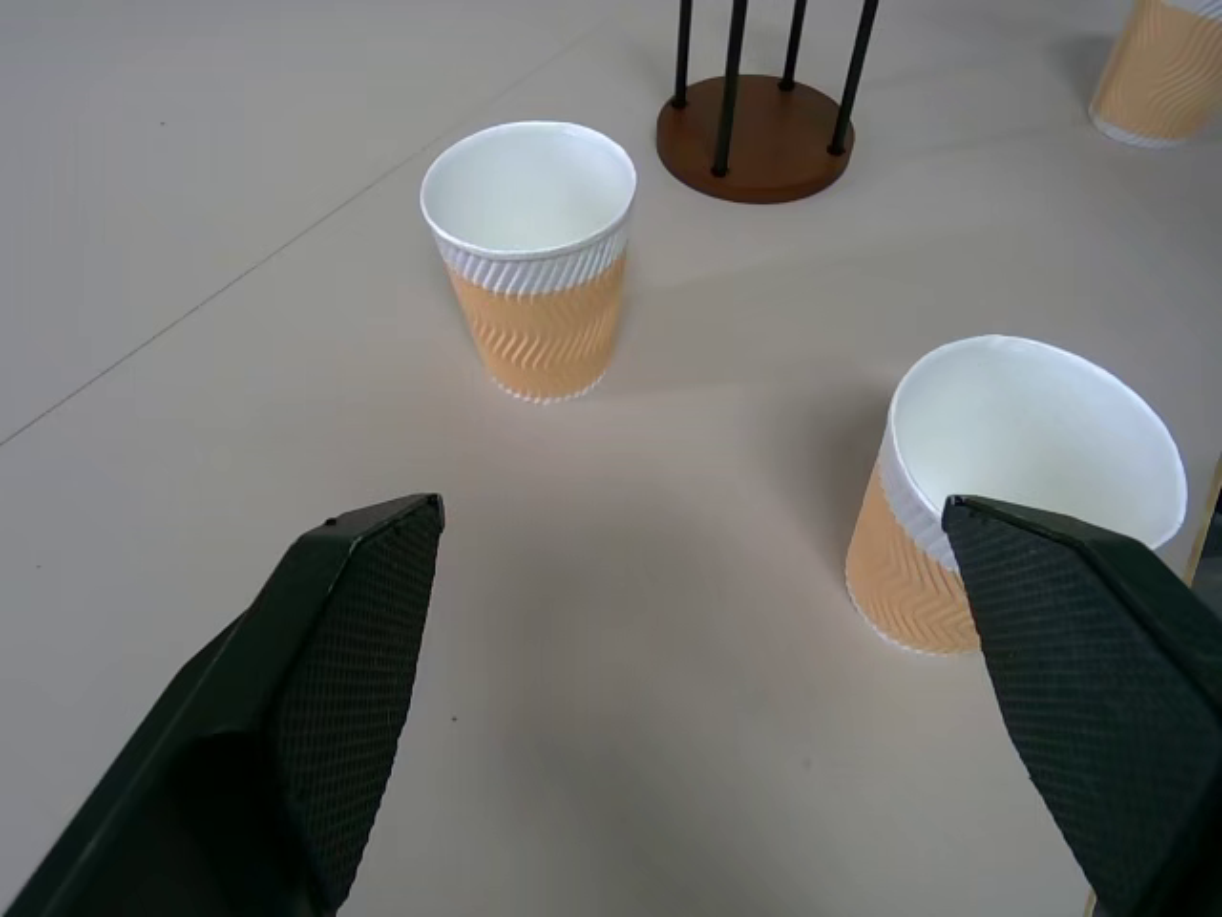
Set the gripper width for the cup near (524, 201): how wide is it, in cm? 6.2
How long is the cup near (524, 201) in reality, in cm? 9.7
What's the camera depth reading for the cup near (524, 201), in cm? 28.0
